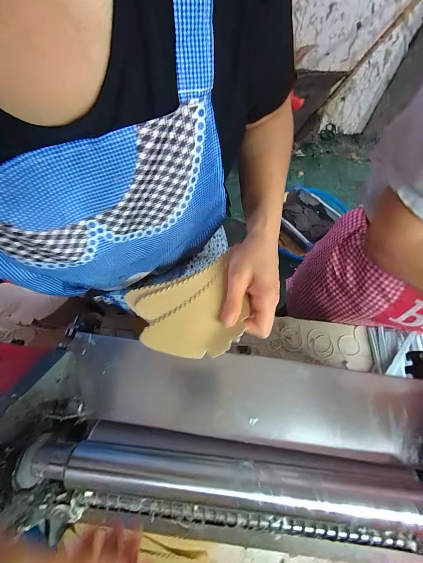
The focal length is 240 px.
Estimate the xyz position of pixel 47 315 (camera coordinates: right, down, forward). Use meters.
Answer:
(-0.326, 0.068, 0.474)

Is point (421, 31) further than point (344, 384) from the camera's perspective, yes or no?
Yes

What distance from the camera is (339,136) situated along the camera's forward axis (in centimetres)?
184.1

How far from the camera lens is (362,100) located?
1652 millimetres

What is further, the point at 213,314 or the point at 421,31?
the point at 421,31

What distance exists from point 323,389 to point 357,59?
74.13 inches

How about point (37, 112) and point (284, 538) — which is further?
point (284, 538)

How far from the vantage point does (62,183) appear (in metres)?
0.18

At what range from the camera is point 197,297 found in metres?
0.29

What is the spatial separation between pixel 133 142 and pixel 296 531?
0.43 meters

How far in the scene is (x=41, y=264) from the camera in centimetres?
21.7

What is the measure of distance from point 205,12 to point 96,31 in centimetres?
6.9

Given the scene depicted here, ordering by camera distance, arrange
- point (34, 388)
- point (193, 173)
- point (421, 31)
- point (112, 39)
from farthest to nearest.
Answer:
point (421, 31)
point (34, 388)
point (193, 173)
point (112, 39)

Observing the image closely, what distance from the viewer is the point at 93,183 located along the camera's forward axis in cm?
18.6

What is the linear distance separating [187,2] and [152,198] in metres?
0.13

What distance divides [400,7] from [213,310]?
1916mm

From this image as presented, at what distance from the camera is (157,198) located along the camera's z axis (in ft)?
0.73

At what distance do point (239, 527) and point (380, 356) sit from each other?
400 mm

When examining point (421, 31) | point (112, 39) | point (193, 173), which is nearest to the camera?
point (112, 39)

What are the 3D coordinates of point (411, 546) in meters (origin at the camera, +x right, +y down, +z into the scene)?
(0.222, 0.295, 0.264)

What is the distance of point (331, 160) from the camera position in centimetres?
182.1

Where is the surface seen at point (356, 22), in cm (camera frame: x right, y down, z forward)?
(76.9, -137.0, 125.8)

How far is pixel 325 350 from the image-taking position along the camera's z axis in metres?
0.51
